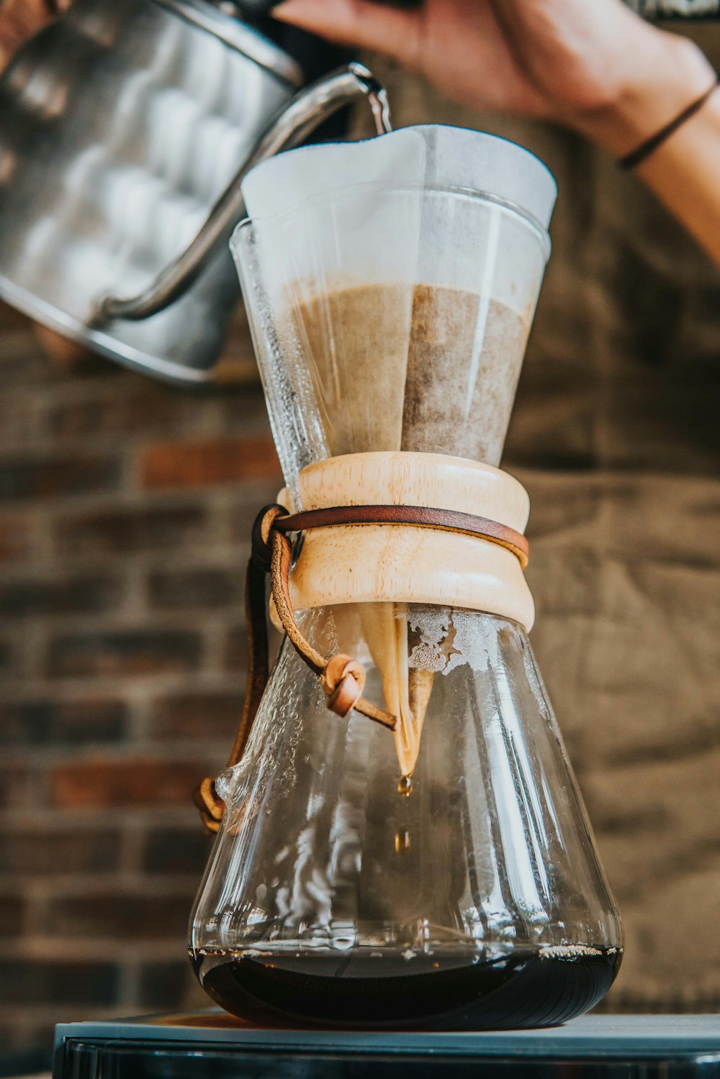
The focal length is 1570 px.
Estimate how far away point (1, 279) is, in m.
0.554
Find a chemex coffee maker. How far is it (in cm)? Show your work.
Location: (397, 618)
Edges: (391, 133), (404, 1026)
Span in the image = √((404 - 391)² + (1026 - 133)²) = 893 px
True span ≈ 23.4 cm
Depth = focal length × true span / span in the image = 1570 × 23.4 / 893 = 41.1 cm
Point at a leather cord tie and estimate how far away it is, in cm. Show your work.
Location: (336, 666)
Edges: (194, 798), (410, 507)
Span in the image = √((410 - 194)² + (798 - 507)²) = 362 px
True span ≈ 9.7 cm
Depth = focal length × true span / span in the image = 1570 × 9.7 / 362 = 42.1 cm
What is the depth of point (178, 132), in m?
0.580
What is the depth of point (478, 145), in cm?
43.9
